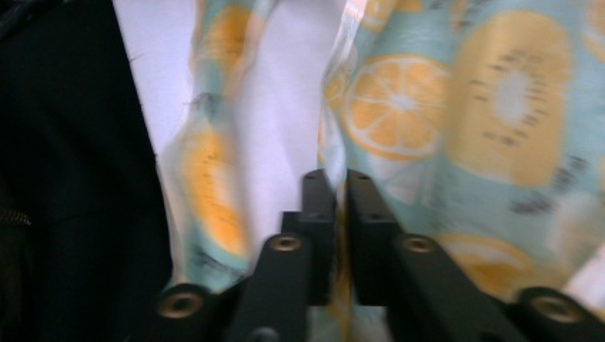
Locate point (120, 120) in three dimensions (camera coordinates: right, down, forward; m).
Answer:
(-0.119, -0.033, 0.202)

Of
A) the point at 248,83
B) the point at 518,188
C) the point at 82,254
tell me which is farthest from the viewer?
the point at 82,254

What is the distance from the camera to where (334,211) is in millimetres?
83

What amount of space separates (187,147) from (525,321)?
0.321ft

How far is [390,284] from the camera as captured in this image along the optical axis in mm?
68

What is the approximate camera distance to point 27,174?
0.626 ft

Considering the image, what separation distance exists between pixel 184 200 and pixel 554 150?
117 mm

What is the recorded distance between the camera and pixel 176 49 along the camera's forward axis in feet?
0.469

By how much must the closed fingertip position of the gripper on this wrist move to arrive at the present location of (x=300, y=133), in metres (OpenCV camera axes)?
(-0.009, -0.020, 0.000)

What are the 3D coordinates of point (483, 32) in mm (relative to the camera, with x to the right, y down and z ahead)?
(66, -51, 112)

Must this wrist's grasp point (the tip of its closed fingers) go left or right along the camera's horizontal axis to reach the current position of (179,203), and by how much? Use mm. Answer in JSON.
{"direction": "left", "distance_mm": 48}

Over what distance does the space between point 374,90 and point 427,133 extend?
24mm

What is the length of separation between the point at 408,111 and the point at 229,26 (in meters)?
0.077

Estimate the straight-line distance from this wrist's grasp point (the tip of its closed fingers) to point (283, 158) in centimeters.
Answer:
1.9

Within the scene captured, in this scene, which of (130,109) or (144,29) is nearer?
(144,29)

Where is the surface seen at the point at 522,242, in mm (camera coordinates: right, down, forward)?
(66, 22, 92)

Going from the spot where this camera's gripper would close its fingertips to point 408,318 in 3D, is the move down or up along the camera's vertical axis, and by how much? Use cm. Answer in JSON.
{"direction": "down", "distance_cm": 2.2}

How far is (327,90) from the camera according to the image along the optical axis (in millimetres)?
115

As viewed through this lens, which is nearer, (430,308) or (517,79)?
(430,308)

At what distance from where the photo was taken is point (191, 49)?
0.140 metres

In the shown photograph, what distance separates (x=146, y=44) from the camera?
145mm

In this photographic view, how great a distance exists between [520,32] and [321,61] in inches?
2.80

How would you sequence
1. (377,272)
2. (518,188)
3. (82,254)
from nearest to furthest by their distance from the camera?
(377,272) < (518,188) < (82,254)

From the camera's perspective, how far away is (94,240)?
0.603 feet

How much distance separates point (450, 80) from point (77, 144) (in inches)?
8.45

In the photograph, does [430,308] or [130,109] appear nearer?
[430,308]

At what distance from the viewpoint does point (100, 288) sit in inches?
7.05
